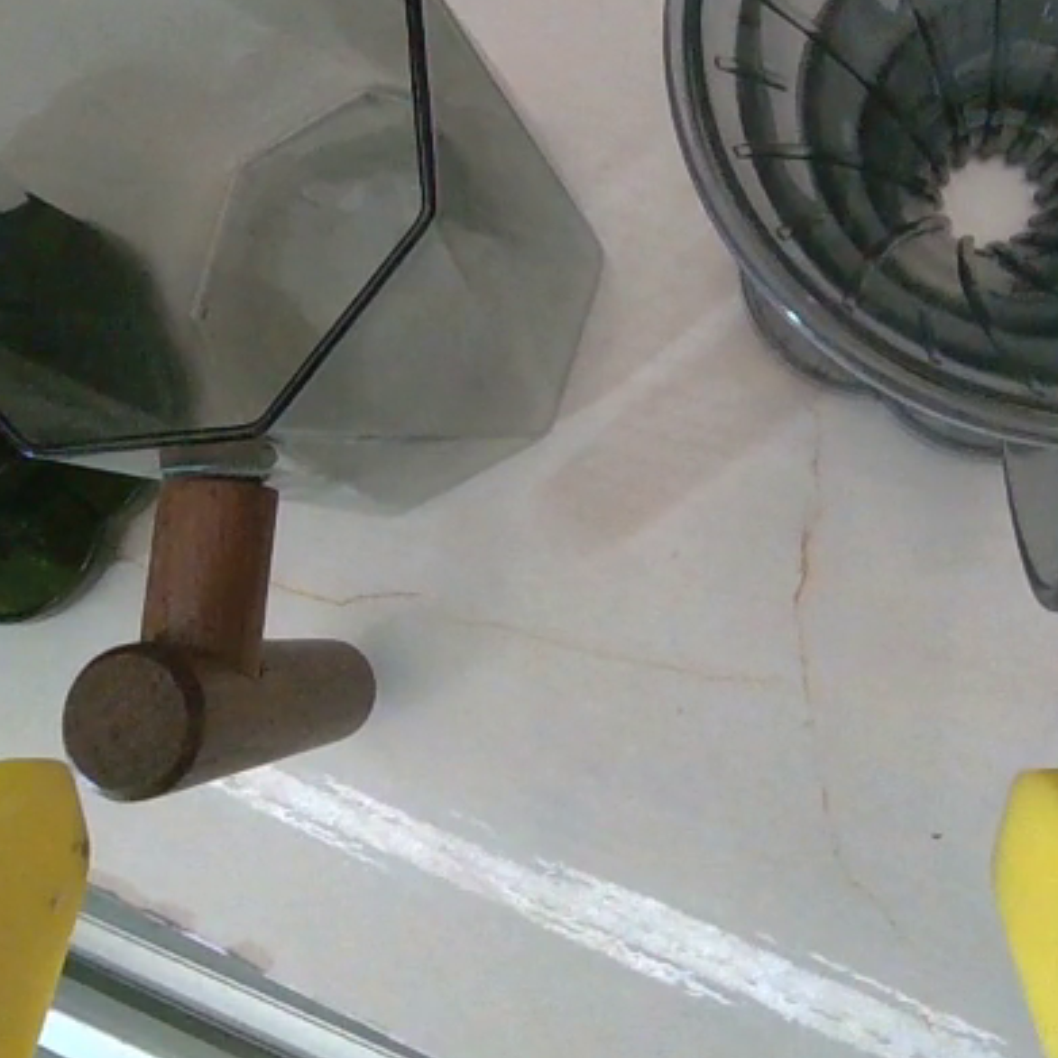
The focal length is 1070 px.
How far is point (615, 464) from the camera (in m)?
0.212
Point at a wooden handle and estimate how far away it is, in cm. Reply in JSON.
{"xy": [201, 702], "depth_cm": 13.2}
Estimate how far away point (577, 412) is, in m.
0.215
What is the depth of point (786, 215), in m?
0.137
